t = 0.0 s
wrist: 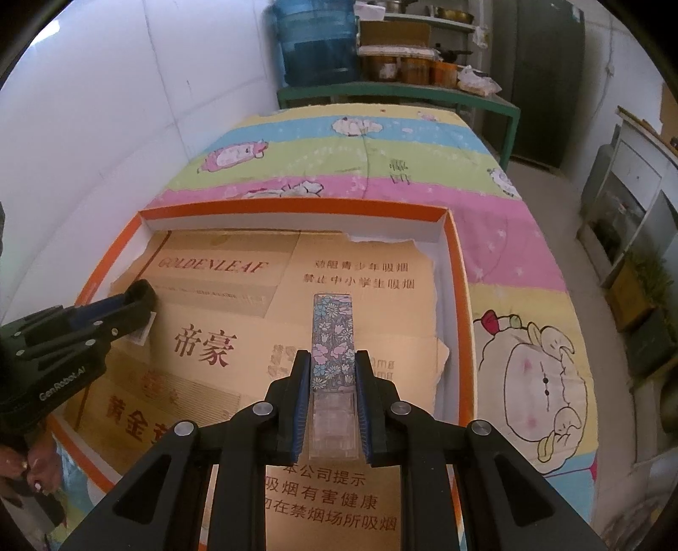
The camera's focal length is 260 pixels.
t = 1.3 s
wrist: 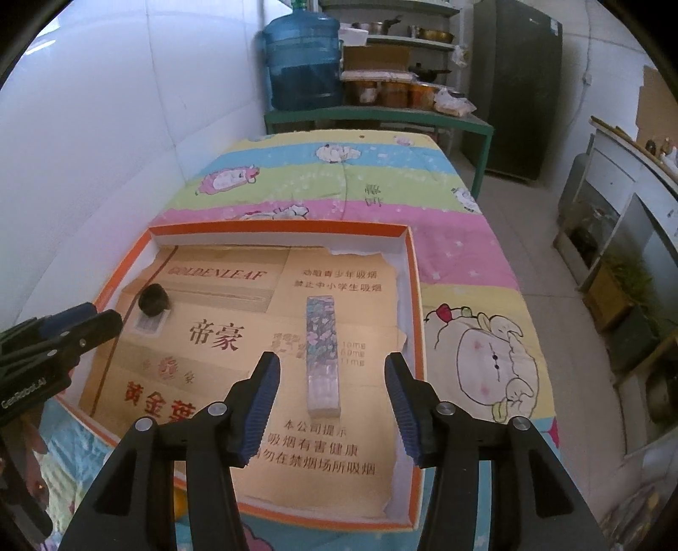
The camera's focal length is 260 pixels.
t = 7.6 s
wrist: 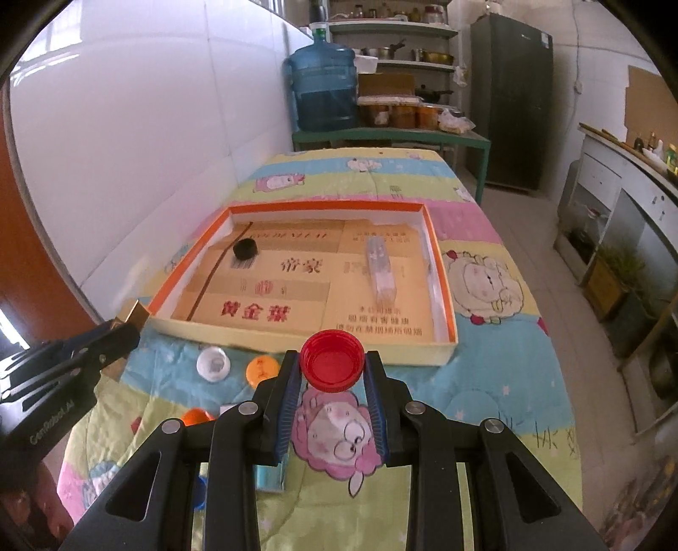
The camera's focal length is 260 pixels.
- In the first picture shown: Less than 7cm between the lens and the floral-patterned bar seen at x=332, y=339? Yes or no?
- No
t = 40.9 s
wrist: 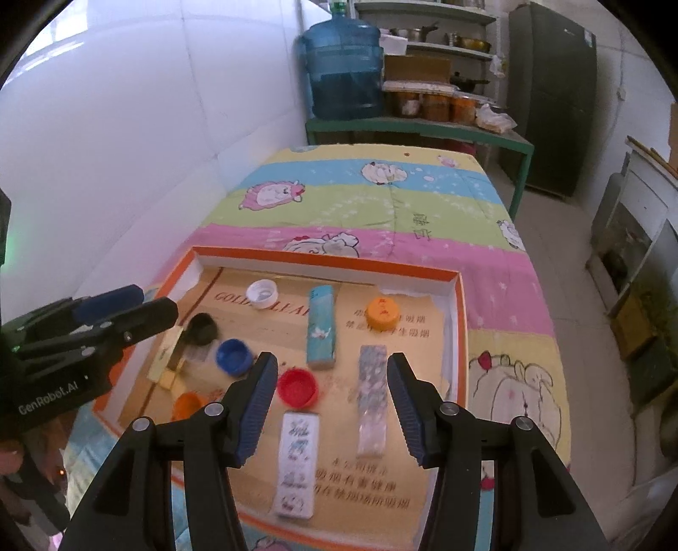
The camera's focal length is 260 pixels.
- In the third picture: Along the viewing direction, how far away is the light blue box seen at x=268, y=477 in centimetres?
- ~13.7cm
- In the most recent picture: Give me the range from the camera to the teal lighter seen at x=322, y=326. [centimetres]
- ~21.1cm
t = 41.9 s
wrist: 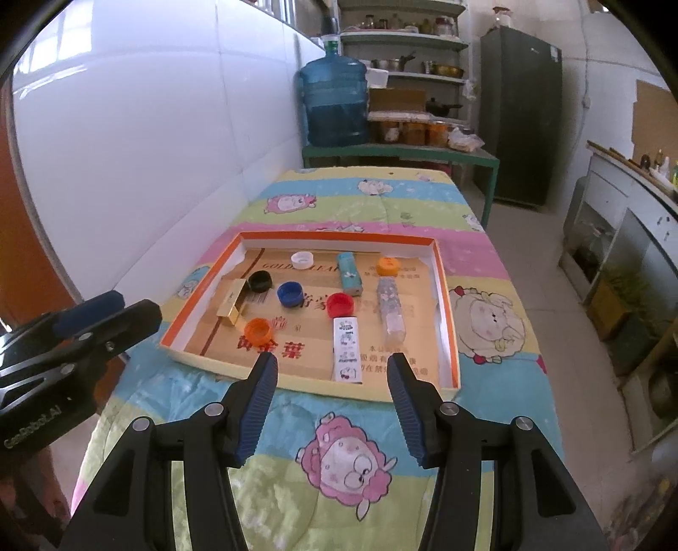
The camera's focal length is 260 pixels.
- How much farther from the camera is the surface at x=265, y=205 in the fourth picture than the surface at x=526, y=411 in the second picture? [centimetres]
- 25.4cm
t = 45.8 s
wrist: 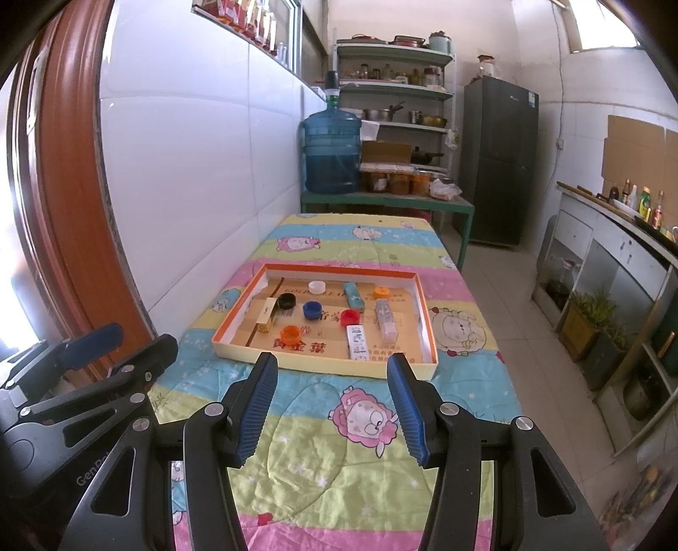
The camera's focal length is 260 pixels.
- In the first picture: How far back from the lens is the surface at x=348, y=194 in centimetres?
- ~23.7cm
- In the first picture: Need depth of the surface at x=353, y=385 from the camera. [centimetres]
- ~10.4cm
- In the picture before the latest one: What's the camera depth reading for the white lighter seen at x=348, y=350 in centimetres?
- ~24.3cm
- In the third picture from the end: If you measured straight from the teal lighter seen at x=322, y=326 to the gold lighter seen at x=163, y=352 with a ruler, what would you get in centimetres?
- ~14.9cm
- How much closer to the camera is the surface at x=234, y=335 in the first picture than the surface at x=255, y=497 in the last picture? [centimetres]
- 3.6cm
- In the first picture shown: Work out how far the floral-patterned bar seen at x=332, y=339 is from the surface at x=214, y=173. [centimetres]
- ~31.0cm
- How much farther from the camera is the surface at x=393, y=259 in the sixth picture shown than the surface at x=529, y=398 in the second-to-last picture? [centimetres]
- 40.5cm
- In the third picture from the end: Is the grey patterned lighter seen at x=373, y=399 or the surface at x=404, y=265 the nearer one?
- The grey patterned lighter seen at x=373, y=399
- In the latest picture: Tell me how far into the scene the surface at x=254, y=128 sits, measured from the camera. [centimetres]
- ~56.8cm
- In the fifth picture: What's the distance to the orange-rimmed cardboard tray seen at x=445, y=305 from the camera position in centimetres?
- ~26.2cm
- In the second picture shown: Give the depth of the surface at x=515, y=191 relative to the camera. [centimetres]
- ~141.8cm
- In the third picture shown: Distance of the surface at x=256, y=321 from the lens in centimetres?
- ~24.5cm
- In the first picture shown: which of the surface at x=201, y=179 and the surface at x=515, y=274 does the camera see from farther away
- The surface at x=201, y=179
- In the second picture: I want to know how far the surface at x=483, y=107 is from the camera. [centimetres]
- ~123.7cm
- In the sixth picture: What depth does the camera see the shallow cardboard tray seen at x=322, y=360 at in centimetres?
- ~30.7cm
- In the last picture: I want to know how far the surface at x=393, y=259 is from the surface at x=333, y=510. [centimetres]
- ~51.9cm
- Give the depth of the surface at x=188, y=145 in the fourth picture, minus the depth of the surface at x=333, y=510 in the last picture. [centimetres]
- 15.3cm
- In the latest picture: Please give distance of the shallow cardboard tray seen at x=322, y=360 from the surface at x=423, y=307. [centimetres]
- ~19.1cm
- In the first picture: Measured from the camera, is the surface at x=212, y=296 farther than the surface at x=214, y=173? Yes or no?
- No
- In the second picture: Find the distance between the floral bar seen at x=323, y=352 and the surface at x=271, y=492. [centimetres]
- ~9.7cm
